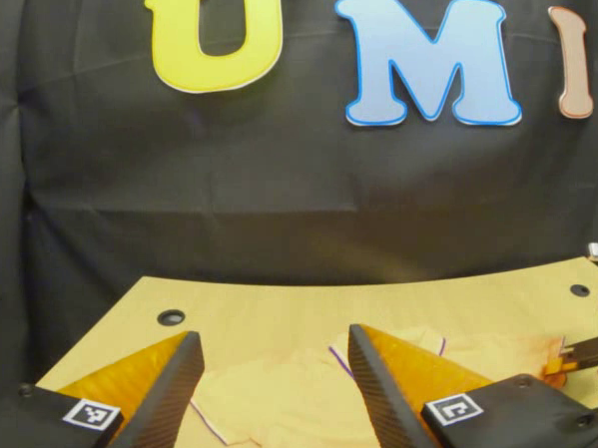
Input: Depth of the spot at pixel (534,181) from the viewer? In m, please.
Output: approximately 0.600 m
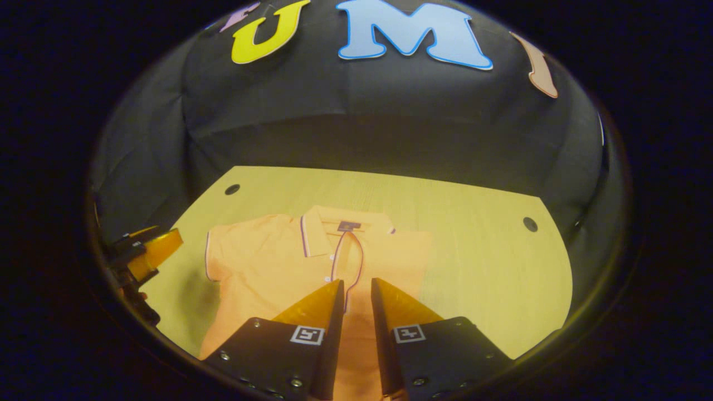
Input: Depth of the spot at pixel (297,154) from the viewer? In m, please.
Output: approximately 0.516 m
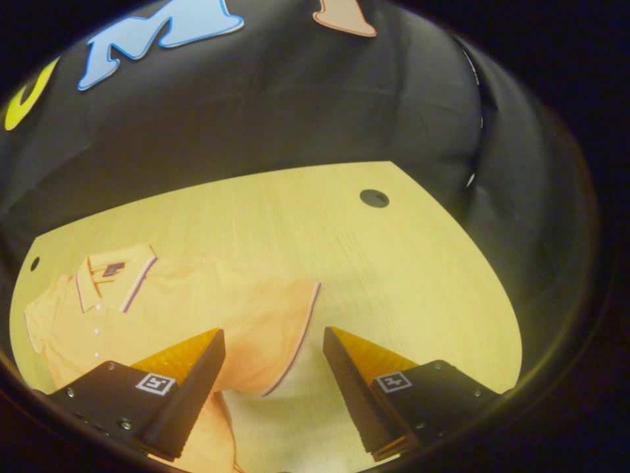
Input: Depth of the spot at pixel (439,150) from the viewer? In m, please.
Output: approximately 0.469 m
